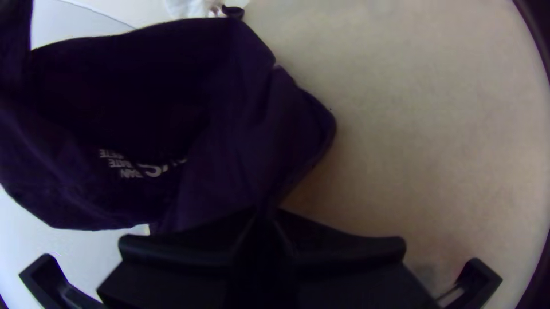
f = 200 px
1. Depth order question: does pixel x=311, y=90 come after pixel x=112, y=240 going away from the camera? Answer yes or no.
no
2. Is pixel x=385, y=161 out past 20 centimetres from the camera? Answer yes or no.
no
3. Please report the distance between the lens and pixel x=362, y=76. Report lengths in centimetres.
11.6
